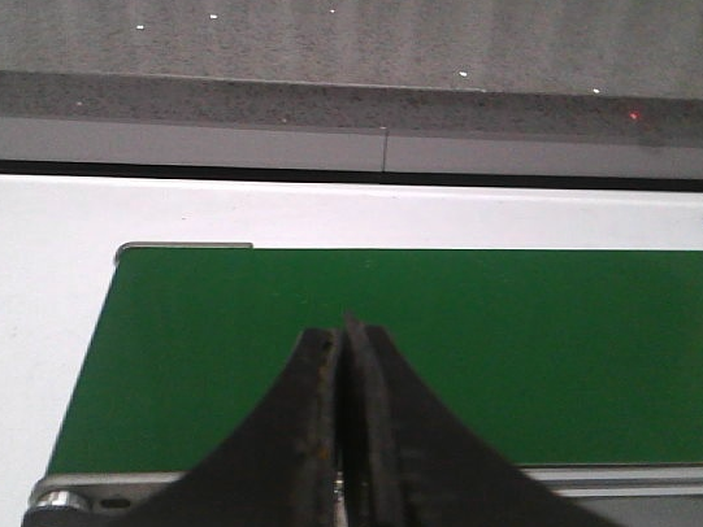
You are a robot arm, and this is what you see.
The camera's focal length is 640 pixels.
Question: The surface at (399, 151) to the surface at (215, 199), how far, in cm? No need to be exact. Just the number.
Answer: 17

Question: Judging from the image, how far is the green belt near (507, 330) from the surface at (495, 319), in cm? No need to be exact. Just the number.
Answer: 1

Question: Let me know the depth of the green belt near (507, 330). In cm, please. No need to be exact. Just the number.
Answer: 34

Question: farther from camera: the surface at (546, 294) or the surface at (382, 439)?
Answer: surface at (546, 294)

